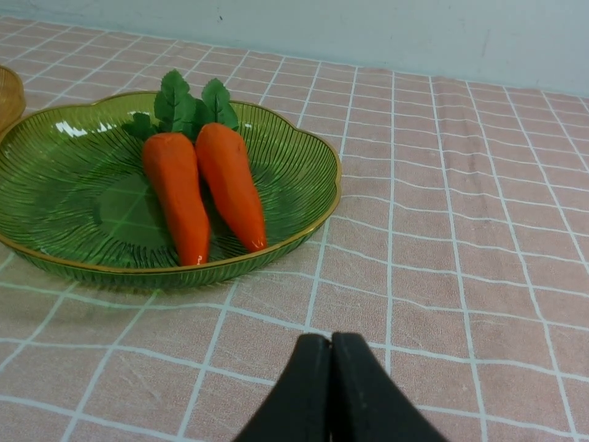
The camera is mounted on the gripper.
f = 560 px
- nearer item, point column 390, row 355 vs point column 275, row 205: Point column 390, row 355
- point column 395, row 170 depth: 49.4 centimetres
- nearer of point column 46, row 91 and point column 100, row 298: Point column 100, row 298
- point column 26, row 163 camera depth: 40.6 centimetres
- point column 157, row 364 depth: 29.4 centimetres
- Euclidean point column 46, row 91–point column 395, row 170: 35.8 centimetres
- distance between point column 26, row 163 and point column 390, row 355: 28.8 centimetres
